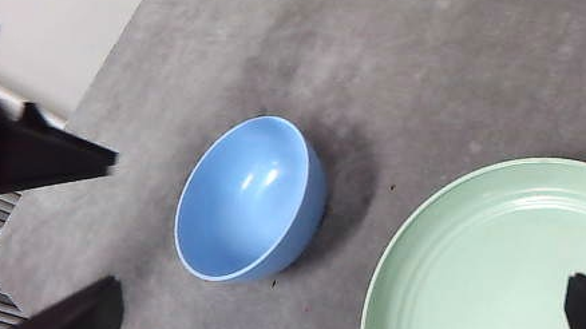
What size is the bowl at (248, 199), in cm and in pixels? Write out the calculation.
Actual size ≈ 13.0 cm
Edge pixels: (213, 281), (292, 123)
Apparent size = √((292 - 213)² + (281 - 123)²) = 177 px
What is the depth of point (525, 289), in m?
0.353
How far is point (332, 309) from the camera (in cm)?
42.7
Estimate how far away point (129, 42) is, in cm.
81.1
